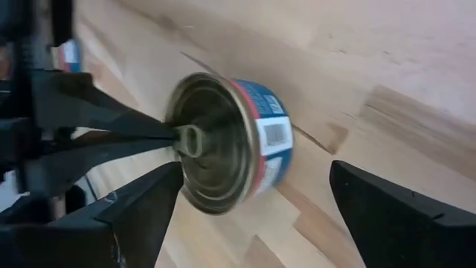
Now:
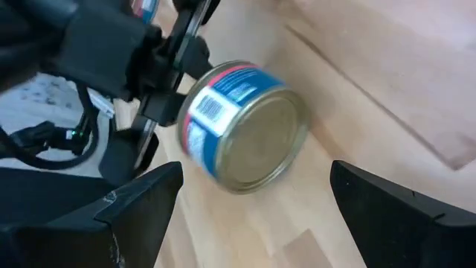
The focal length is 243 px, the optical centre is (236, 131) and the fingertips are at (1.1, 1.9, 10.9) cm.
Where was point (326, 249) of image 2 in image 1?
[273, 248]
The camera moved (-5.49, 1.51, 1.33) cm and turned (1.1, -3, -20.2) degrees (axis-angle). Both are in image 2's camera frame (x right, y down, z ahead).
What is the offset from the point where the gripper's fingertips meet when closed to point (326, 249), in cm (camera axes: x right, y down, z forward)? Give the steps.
Match in image 1: (273, 248)
Lens distortion: small
Without the rotation = (273, 248) rotated by (-1.1, 3, 20.2) degrees = (242, 262)
Parallax in x = 242 - 326 = -84 px
Pixels from centre = 242 - 236 = 6 px
Depth = (focal length * move right - pixels from centre * move ahead) / parallax = (243 * (-5.49) - 6 * 1.33) / (-84) = (-1334.07 - 7.98) / (-84) = -1342.05 / (-84) = 16.0 cm
Right of the camera = (x - centre x) * depth / focal length = (326 - 236) * 16.0 / 243 = 5.9 cm
Down from the camera = (y - centre y) * depth / focal length = (249 - 131) * 16.0 / 243 = 7.8 cm
From the fingertips = (right, down, depth) - fingertips = (5.9, 7.8, 16.0) - (1.1, 1.9, 10.9) = (4.8, 5.9, 5.1) cm
Would closing now pinch that exact spot? no
